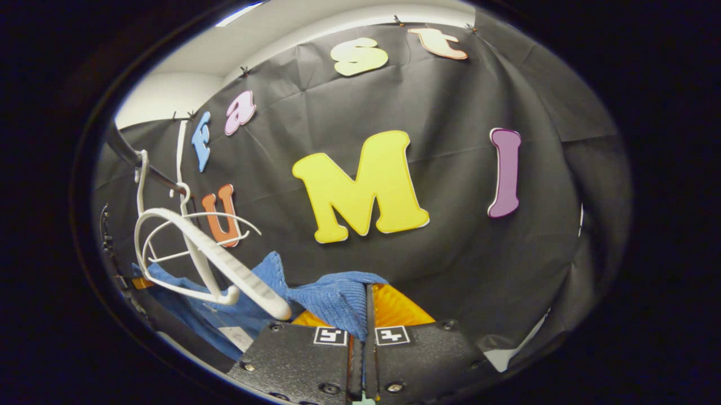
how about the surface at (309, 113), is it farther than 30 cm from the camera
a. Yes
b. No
a. Yes
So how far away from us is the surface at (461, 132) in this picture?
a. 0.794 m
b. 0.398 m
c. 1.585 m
b. 0.398 m
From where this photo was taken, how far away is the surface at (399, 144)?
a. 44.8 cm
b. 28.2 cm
a. 44.8 cm
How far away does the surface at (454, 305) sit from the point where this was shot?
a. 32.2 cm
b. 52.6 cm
b. 52.6 cm
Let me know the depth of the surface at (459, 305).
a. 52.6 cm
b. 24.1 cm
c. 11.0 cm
a. 52.6 cm
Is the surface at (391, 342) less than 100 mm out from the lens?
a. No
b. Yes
b. Yes
